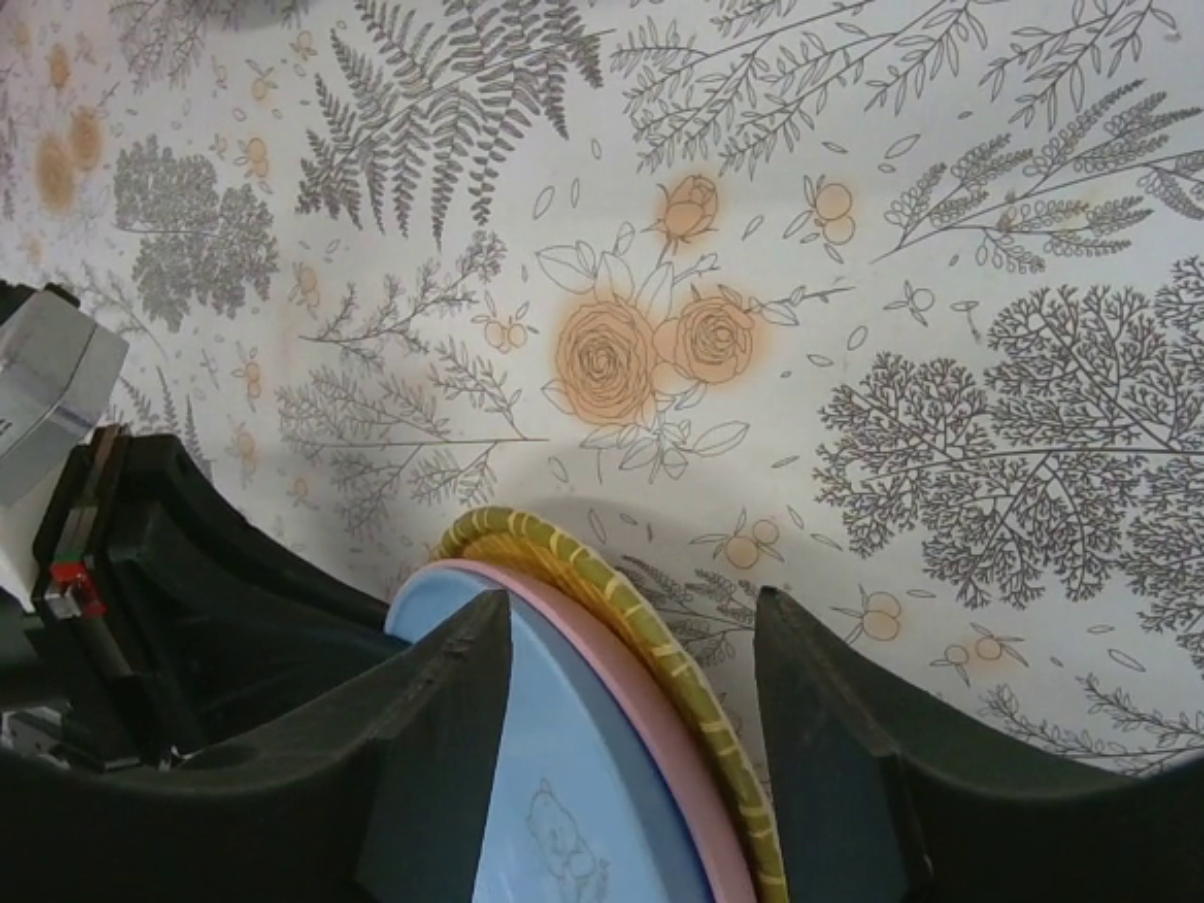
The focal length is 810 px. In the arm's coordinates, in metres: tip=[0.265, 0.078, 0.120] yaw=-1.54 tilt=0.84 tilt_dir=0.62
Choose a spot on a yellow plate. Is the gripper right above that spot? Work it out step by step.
Yellow plate: at (504, 537)
Spot straight below the gripper: (830, 506)
Error right in the picture: about -0.090 m
Error up in the picture: about -0.012 m
Picture right, in the arm's axes = (cos(yaw), sin(yaw)) = (cos(-1.54), sin(-1.54)) = (0.031, -1.000)
Picture up, in the arm's axes = (-sin(yaw), cos(yaw)) = (1.000, 0.031)
Move = error right * picture right + error up * picture up = -0.090 * (0.031, -1.000) + (-0.012) * (1.000, 0.031) = (-0.015, 0.090) m
Target = tip + move = (0.265, 0.078) + (-0.015, 0.090) = (0.250, 0.168) m
Length of the move = sqrt((-0.015)^2 + 0.090^2) = 0.091 m
Lined up (within 0.02 m)? 0.091 >= 0.02, so no
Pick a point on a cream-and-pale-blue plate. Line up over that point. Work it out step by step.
Cream-and-pale-blue plate: at (590, 887)
Spot straight below the gripper: (830, 506)
Error right in the picture: about -0.061 m
Error up in the picture: about -0.126 m
Picture right, in the arm's axes = (cos(yaw), sin(yaw)) = (cos(-1.54), sin(-1.54)) = (0.031, -1.000)
Picture up, in the arm's axes = (-sin(yaw), cos(yaw)) = (1.000, 0.031)
Move = error right * picture right + error up * picture up = -0.061 * (0.031, -1.000) + (-0.126) * (1.000, 0.031) = (-0.128, 0.057) m
Target = tip + move = (0.265, 0.078) + (-0.128, 0.057) = (0.137, 0.135) m
Length of the move = sqrt((-0.128)^2 + 0.057^2) = 0.140 m
Lined up before the move (within 0.02 m)? 0.140 >= 0.02, so no
